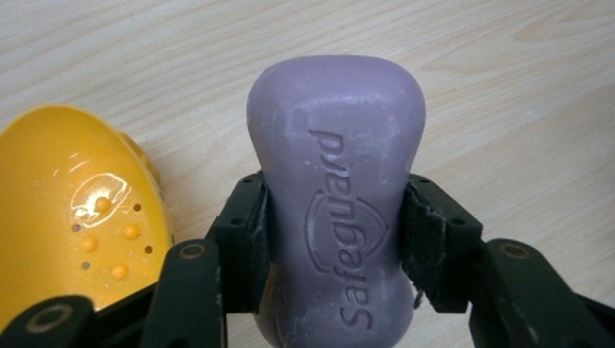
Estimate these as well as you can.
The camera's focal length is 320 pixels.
[request] Which object lies further away from the lens, the purple soap bar located at (334,196) or the yellow dish located at (80,218)?
A: the yellow dish
B: the purple soap bar
[reply] A
[request] How far away does the surface at (596,35) sit from the point where this was shot?
A: 52.7 cm
B: 26.3 cm
[reply] B
[request] please estimate depth for the surface at (54,213)
A: 60.7 cm
B: 31.2 cm
C: 16.1 cm
[reply] C
[request] The surface at (493,41) — depth?
A: 53.8 cm
B: 24.6 cm
C: 11.2 cm
D: 117.9 cm
[reply] B
[request] What's the camera depth reading for the surface at (547,254)?
A: 11.3 cm
B: 5.5 cm
C: 2.7 cm
D: 23.3 cm
[reply] D
